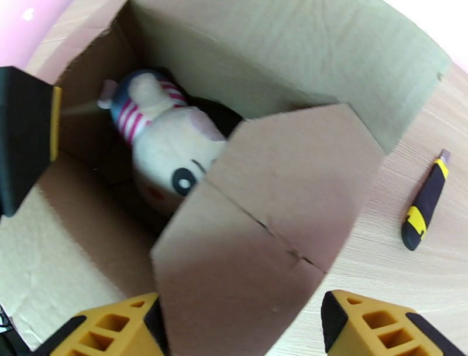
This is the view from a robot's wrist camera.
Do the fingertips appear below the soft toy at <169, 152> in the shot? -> Yes.
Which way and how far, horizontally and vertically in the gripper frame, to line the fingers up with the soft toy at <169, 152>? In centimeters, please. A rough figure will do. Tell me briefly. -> Move 5 centimeters left and 3 centimeters up.
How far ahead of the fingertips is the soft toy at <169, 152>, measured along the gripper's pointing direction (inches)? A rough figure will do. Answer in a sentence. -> The fingertips would come level with the soft toy at <169, 152> after a forward move of 4 inches.
